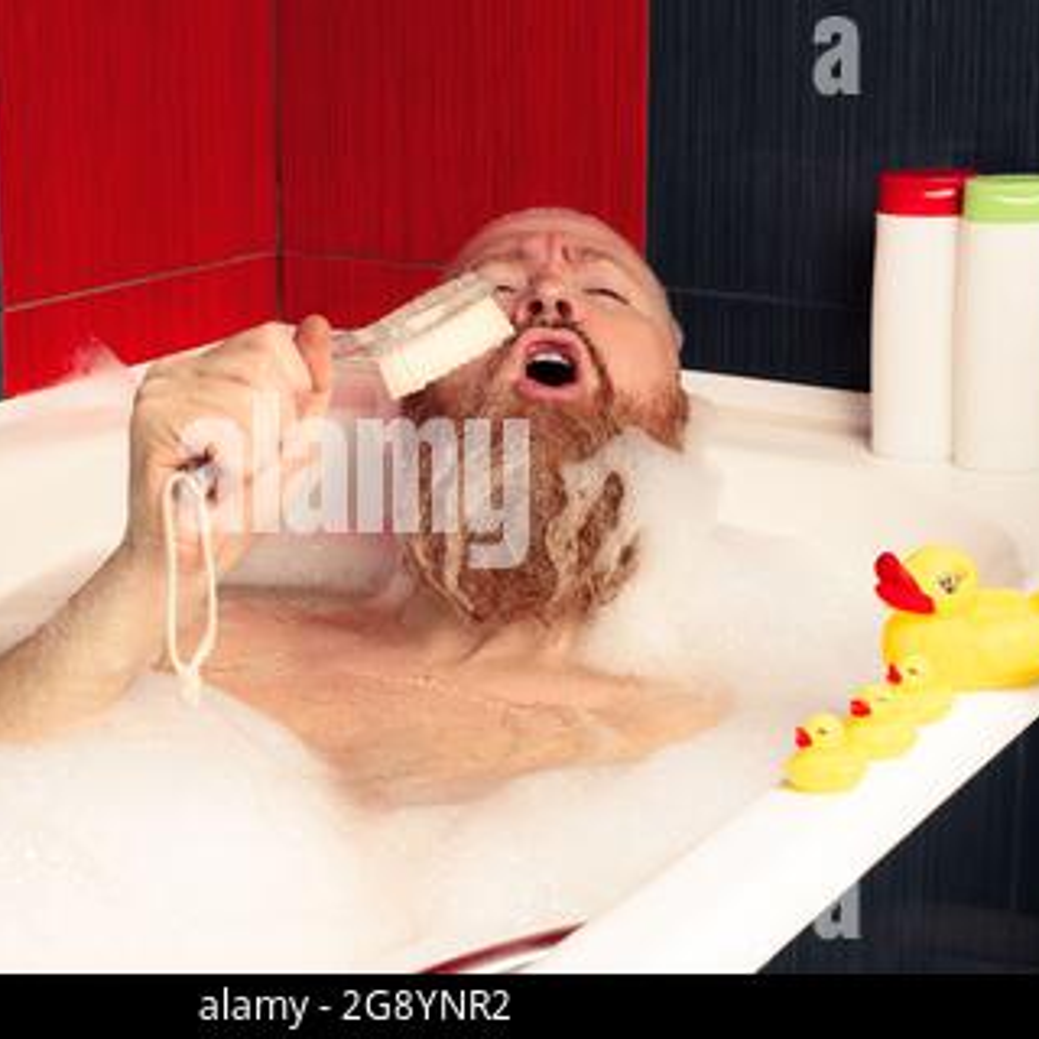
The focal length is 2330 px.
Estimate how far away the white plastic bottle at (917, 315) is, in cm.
215.4
